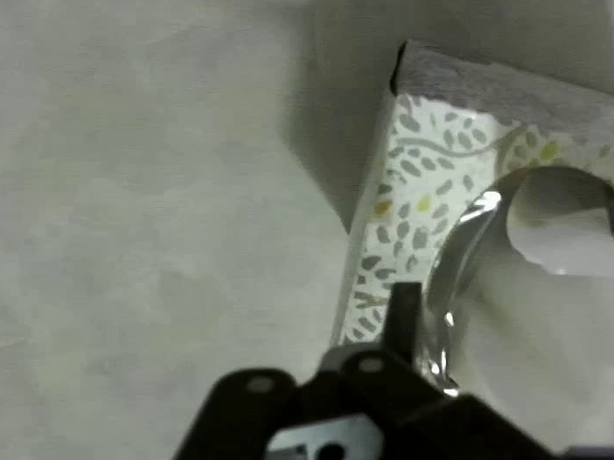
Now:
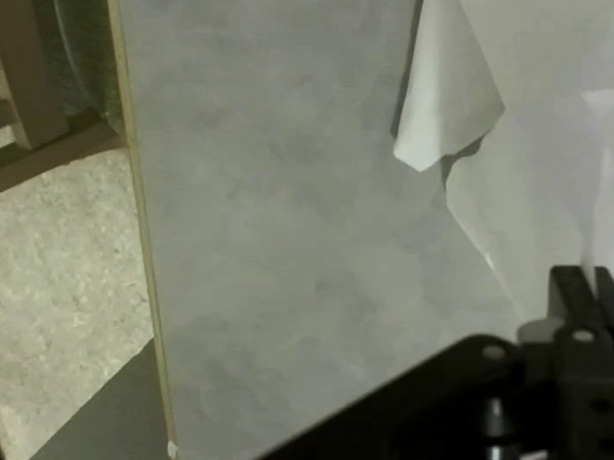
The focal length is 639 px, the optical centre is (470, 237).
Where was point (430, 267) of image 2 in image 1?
out of view
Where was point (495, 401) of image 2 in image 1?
on the gripper
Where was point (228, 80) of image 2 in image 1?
out of view
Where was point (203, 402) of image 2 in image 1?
out of view
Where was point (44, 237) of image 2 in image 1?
out of view
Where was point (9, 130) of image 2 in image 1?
out of view
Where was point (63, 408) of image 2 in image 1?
out of view
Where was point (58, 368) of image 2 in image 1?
out of view
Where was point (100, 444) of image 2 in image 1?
out of view
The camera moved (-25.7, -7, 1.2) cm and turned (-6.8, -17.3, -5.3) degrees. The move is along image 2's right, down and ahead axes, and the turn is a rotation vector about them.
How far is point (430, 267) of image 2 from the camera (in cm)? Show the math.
In image 1: out of view, so can't triangulate
Estimated depth ≈ 42.7 cm
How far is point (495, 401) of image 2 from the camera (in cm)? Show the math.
In image 1: it moves with the camera, so can't triangulate
Estimated depth ≈ 11.6 cm
